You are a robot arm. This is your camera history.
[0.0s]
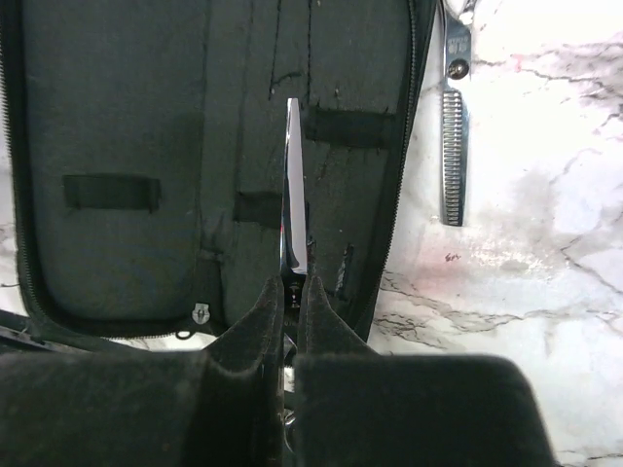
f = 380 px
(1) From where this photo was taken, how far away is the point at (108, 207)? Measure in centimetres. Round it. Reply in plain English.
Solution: Its depth is about 20 cm.
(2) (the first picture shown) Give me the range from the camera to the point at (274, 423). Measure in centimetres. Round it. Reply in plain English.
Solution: I'd estimate 7 cm.
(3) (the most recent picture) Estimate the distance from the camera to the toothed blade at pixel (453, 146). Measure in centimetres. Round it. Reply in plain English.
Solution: Estimated at 18 cm.
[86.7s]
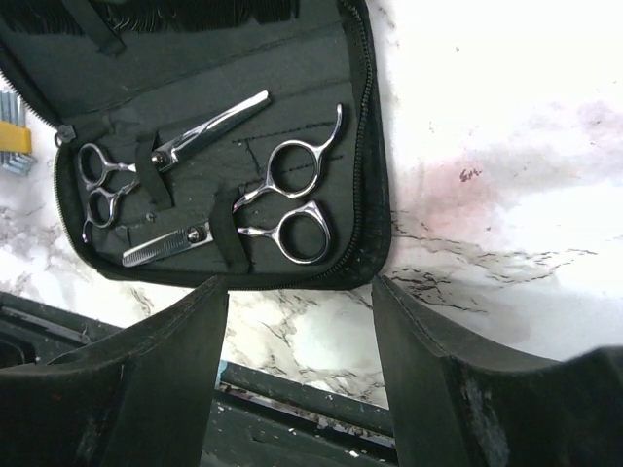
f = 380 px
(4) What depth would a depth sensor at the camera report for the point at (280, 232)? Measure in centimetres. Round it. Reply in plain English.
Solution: I'd say 18 cm.
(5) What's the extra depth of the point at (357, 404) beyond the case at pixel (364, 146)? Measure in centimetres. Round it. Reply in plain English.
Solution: About 4 cm.
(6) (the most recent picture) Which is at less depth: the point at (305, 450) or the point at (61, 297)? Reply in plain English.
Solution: The point at (305, 450) is the nearer one.
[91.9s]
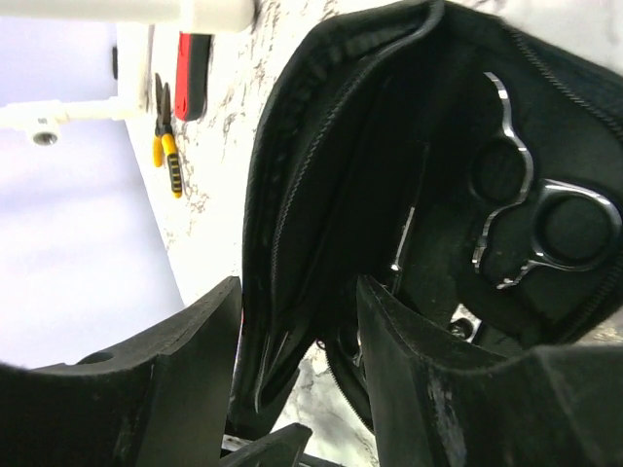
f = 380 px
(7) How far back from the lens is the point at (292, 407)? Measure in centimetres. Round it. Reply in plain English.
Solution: The point at (292, 407) sits about 38 cm away.
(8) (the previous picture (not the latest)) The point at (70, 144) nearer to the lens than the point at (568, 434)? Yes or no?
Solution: No.
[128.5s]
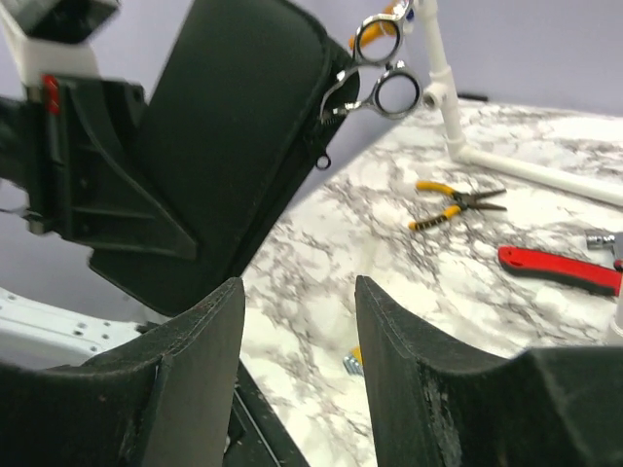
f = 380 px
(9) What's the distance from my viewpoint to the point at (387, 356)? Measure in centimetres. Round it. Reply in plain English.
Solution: About 8 cm.
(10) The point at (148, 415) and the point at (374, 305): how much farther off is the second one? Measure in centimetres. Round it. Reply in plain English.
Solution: My estimate is 5 cm.
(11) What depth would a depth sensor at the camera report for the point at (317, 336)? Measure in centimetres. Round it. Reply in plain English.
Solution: Its depth is about 56 cm.
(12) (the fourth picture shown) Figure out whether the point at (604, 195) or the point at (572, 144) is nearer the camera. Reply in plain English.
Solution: the point at (604, 195)
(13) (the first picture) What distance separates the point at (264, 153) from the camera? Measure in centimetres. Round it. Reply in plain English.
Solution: I'd estimate 20 cm.
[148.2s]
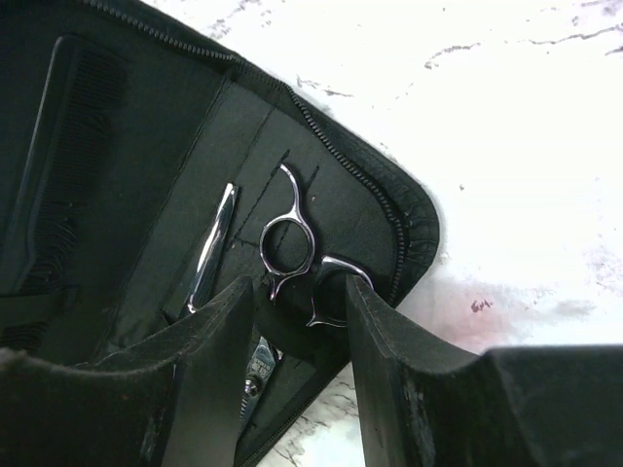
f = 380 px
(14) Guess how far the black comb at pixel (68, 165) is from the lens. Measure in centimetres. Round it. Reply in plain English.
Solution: It's 15 cm away.
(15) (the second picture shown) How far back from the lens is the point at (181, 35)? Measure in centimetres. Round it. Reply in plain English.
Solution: Close to 17 cm.
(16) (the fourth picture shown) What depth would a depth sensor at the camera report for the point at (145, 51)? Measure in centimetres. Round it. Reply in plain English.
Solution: Around 61 cm.
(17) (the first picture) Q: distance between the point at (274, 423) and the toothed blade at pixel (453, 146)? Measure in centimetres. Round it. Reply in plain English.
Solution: Close to 16 cm.
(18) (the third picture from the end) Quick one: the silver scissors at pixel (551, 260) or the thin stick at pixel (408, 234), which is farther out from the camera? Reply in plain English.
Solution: The thin stick is farther.
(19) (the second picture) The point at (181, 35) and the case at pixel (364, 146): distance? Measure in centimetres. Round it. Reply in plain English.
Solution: They're about 10 cm apart.
